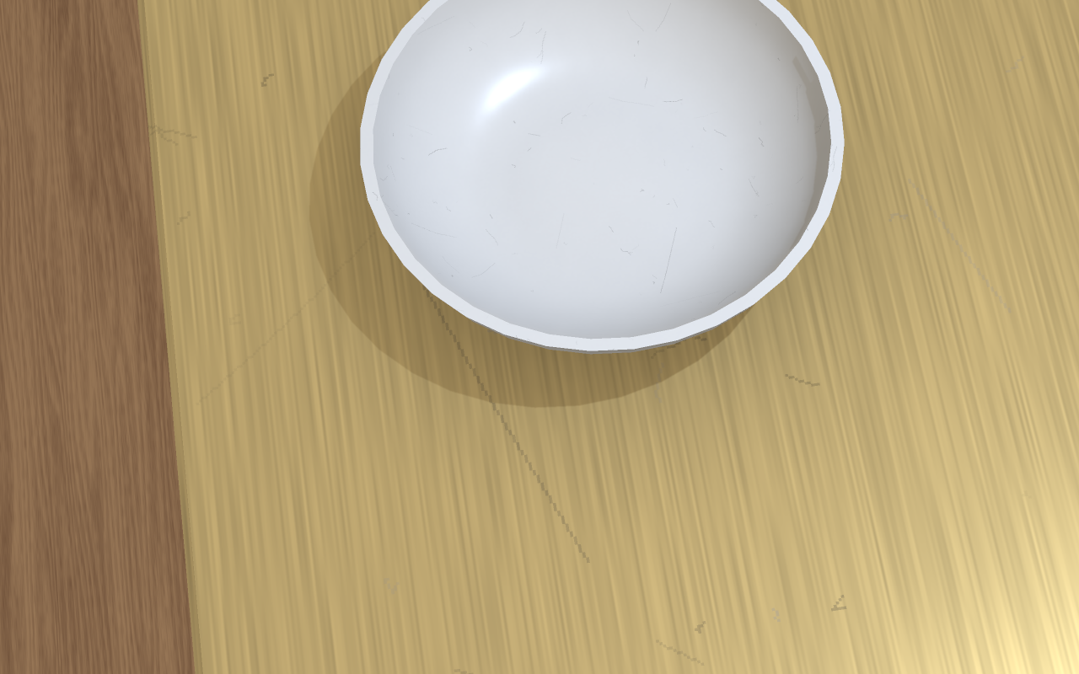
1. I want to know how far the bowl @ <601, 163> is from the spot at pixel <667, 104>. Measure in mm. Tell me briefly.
Approximately 23 millimeters.
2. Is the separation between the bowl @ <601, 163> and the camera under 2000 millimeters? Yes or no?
yes
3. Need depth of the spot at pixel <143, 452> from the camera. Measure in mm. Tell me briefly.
Its depth is about 1302 millimeters.
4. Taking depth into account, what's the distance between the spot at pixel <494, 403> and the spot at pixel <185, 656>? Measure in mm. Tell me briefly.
Somewhere around 691 millimeters.
